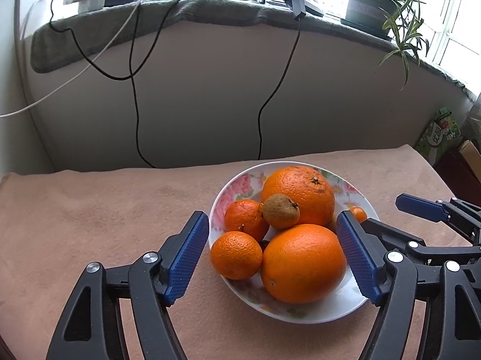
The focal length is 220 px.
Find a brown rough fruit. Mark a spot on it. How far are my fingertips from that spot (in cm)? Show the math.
Where the fingertips would meet: pixel (272, 213), depth ≈ 13.1 cm
Brown rough fruit: pixel (280, 212), depth ≈ 15.8 cm
Forward = object depth − fingertip depth = 15.8 − 13.1 = 2.7 cm
Right of the fingertips ≈ 0.6 cm
Down from the fingertips ≈ 0.6 cm
Total distance = √(forward² + right² + down²) = √(2.7² + 0.6² + 0.6²) = 2.8 cm
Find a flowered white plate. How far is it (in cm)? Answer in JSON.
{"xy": [312, 317], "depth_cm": 13.1}
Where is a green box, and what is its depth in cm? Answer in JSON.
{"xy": [440, 134], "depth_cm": 63.0}
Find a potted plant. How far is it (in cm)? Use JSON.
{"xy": [372, 8], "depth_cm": 37.9}
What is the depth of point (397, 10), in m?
0.299
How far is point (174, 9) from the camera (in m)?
0.235
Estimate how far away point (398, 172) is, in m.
0.343
